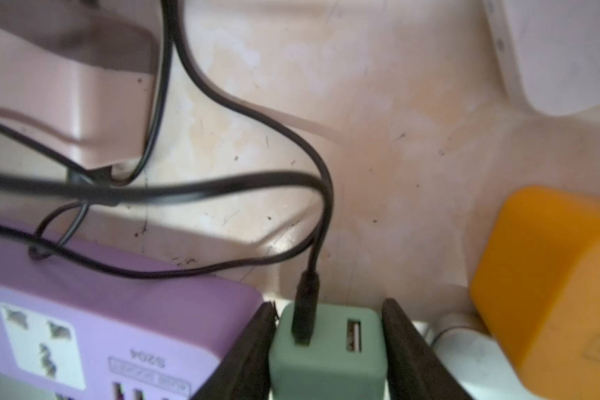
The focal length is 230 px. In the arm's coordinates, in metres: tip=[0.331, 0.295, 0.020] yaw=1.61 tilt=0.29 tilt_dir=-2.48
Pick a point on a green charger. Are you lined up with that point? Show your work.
Green charger: at (336, 368)
Going straight down, the gripper lands at: (326, 321)
Gap right in the picture ≈ 0.007 m
Gap up in the picture ≈ 0.004 m
Picture right, in the arm's axes = (cos(yaw), sin(yaw)) = (cos(1.61), sin(1.61)) = (-0.039, 0.999)
Picture up, in the arm's axes = (-sin(yaw), cos(yaw)) = (-0.999, -0.039)
Move = gap right * picture right + gap up * picture up = 0.007 * (-0.039, 0.999) + 0.004 * (-0.999, -0.039) = (-0.004, 0.007) m
Target = tip + move = (0.331, 0.295) + (-0.004, 0.007) = (0.327, 0.302) m
Distance to move = sqrt((-0.004)^2 + 0.007^2) = 0.008 m
Lined up (within 0.02 m)? 0.008 < 0.02, so yes
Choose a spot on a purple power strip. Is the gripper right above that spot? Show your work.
Purple power strip: at (93, 335)
Going straight down, the gripper lands at: (326, 321)
Gap right in the picture ≈ -0.084 m
Gap up in the picture ≈ 0.000 m
Picture right, in the arm's axes = (cos(yaw), sin(yaw)) = (cos(1.61), sin(1.61)) = (-0.039, 0.999)
Picture up, in the arm's axes = (-sin(yaw), cos(yaw)) = (-0.999, -0.039)
Move = gap right * picture right + gap up * picture up = -0.084 * (-0.039, 0.999) + 0.000 * (-0.999, -0.039) = (0.003, -0.084) m
Target = tip + move = (0.331, 0.295) + (0.003, -0.084) = (0.334, 0.211) m
Distance to move = sqrt(0.003^2 + (-0.084)^2) = 0.084 m
Lined up (within 0.02 m)? 0.084 >= 0.02, so no
